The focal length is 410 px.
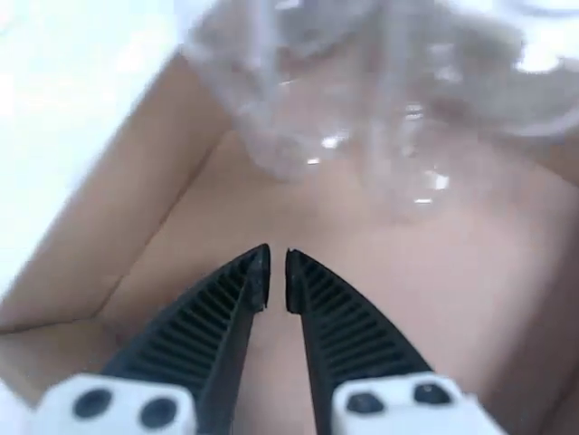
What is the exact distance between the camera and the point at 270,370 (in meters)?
0.153

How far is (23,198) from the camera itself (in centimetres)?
19.1

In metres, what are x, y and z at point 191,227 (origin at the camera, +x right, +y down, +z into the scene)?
(-0.039, 0.006, 0.172)

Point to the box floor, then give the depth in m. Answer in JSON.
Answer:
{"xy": [298, 217], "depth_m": 0.161}

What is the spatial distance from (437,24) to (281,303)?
12.9cm

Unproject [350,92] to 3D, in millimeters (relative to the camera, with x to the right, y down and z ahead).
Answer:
(27, -49, 168)

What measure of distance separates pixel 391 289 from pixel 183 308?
0.264ft

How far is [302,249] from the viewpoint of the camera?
158 millimetres

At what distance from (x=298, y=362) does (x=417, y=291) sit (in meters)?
0.051

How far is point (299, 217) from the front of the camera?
161 millimetres

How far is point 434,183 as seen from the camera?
0.153 metres

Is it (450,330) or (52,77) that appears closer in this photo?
(450,330)

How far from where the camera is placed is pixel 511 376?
0.463 ft

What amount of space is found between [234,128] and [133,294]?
8.2cm

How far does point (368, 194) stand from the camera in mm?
158

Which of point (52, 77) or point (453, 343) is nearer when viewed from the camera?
point (453, 343)

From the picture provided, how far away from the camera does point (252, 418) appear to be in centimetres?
15.1
